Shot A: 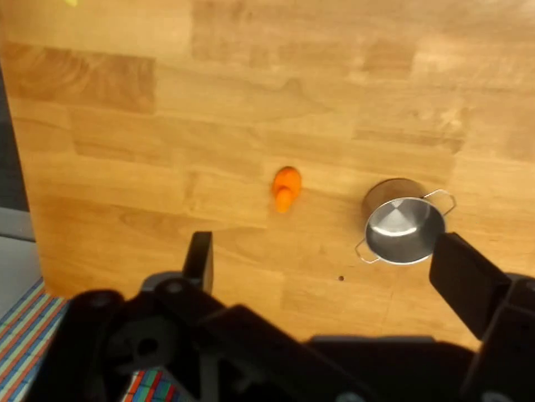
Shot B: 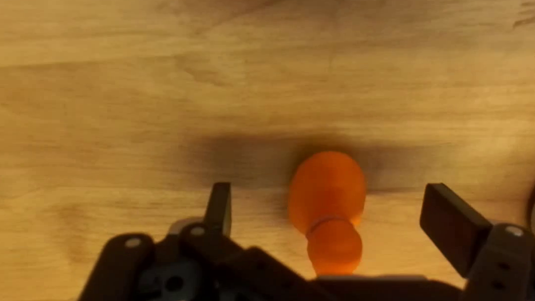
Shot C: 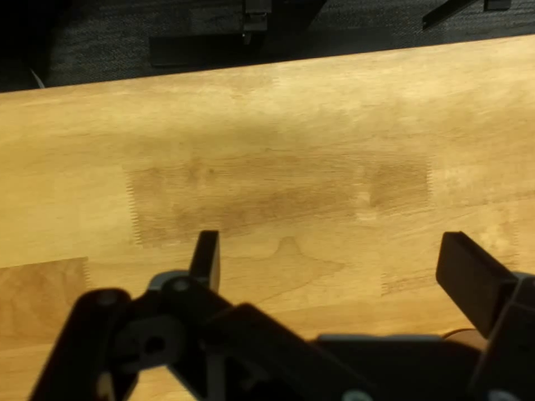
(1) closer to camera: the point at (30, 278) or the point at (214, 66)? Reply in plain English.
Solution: Between the point at (30, 278) and the point at (214, 66), the one that comes first in depth is the point at (30, 278).
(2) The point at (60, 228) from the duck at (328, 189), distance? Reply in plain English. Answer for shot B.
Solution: The direct distance between the point at (60, 228) and the duck at (328, 189) works out to 14.9 centimetres.
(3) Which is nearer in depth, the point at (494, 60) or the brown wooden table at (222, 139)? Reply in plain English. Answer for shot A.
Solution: Of the point at (494, 60) and the brown wooden table at (222, 139), nearest the camera position is the point at (494, 60).
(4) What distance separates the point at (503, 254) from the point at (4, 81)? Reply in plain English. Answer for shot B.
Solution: The straight-line distance between the point at (503, 254) and the point at (4, 81) is 19.4 centimetres.
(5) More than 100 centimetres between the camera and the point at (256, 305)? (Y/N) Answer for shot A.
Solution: N.
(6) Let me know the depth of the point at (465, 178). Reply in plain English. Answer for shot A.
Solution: Relative to the camera, the point at (465, 178) sits at a depth of 53.8 centimetres.
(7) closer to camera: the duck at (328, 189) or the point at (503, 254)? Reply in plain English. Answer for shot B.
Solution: The duck at (328, 189) and the point at (503, 254) differ in depth, and the closer of them is the point at (503, 254).
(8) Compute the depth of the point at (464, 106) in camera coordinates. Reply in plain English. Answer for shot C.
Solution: The camera sees the point at (464, 106) at a depth of 37.4 centimetres.
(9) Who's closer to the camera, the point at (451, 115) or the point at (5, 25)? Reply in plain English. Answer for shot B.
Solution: From the camera's viewpoint, the closer of the point at (451, 115) and the point at (5, 25) is the point at (5, 25).
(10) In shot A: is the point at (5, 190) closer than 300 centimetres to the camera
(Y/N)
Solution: Y.
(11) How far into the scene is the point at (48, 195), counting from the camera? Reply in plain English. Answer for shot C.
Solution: The z-distance from the camera to the point at (48, 195) is 35.1 centimetres.
